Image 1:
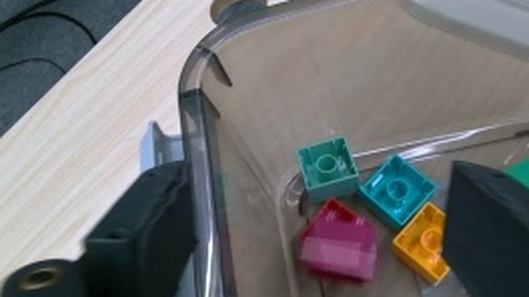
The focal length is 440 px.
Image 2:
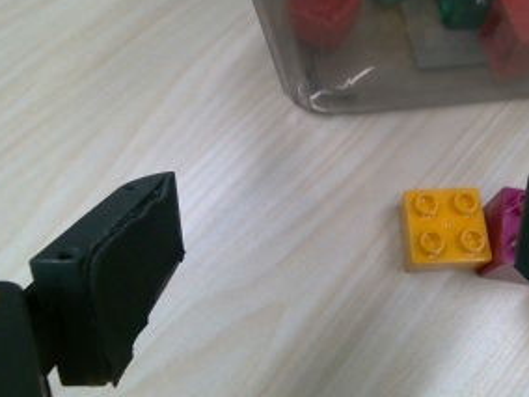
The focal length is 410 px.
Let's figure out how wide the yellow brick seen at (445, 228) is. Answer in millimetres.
33 millimeters
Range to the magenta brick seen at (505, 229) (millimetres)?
156 millimeters
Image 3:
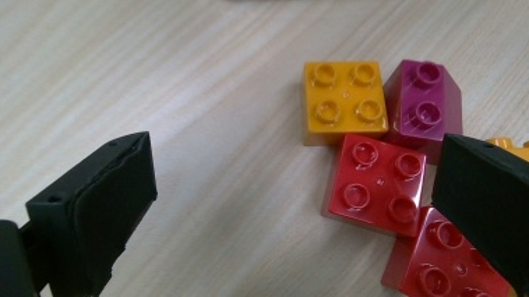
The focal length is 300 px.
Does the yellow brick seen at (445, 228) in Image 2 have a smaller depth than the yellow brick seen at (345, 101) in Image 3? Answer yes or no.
no
